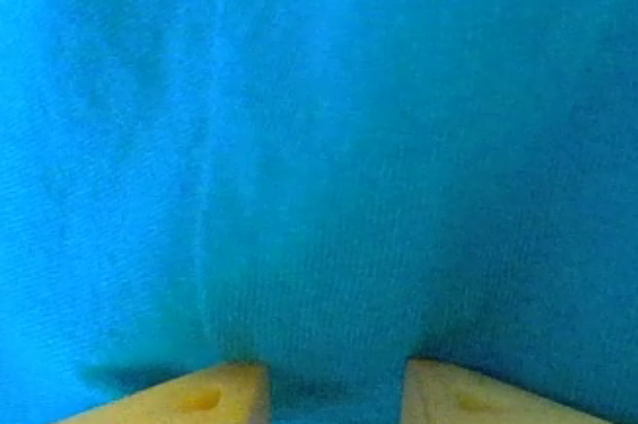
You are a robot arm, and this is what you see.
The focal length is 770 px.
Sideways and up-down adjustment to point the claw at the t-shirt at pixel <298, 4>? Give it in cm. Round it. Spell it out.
One centimetre left, five centimetres up.
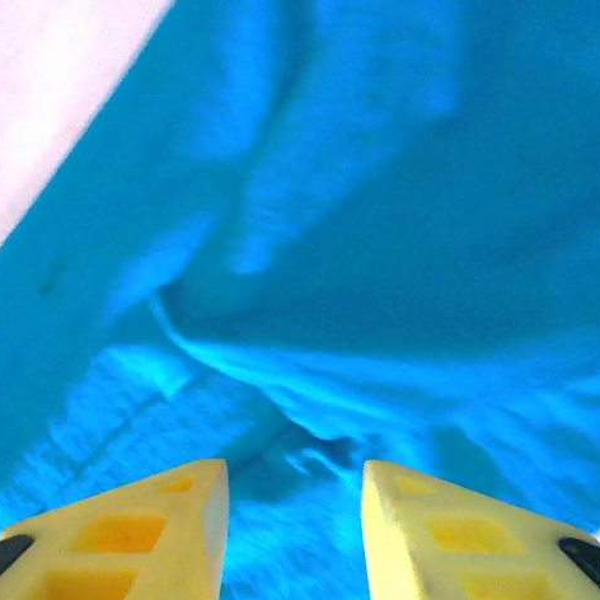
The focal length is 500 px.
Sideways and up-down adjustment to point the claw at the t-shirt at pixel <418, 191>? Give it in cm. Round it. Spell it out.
Four centimetres right, three centimetres up.
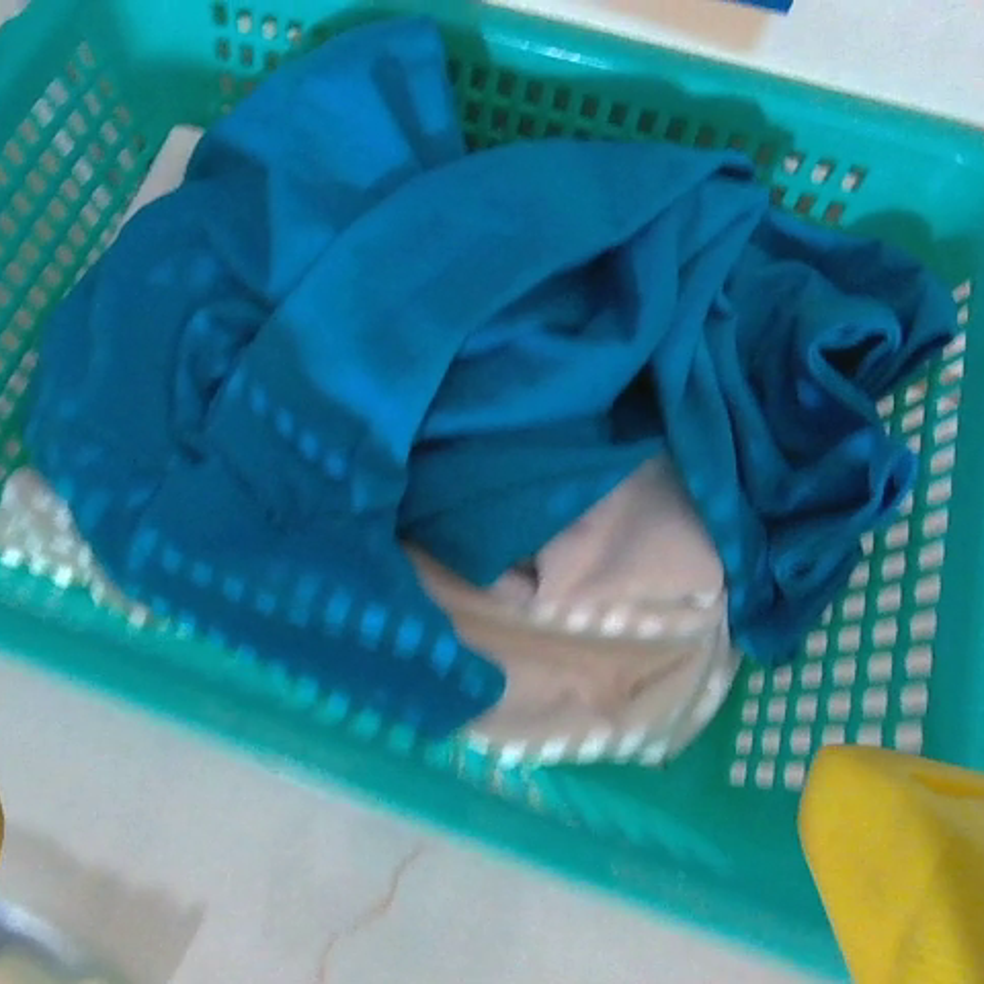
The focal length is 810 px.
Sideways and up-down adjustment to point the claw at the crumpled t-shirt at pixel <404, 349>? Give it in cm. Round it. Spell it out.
Zero centimetres right, one centimetre up.
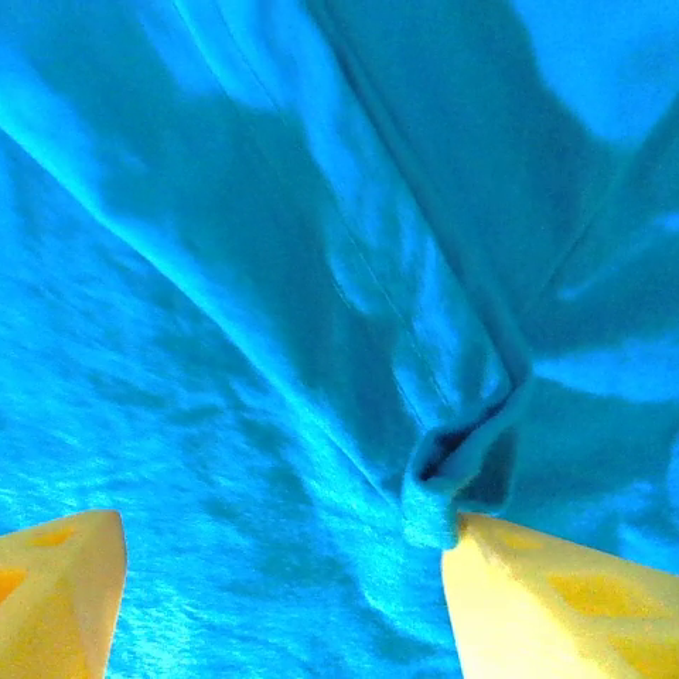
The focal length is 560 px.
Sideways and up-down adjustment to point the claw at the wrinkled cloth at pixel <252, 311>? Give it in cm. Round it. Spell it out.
One centimetre left, three centimetres up.
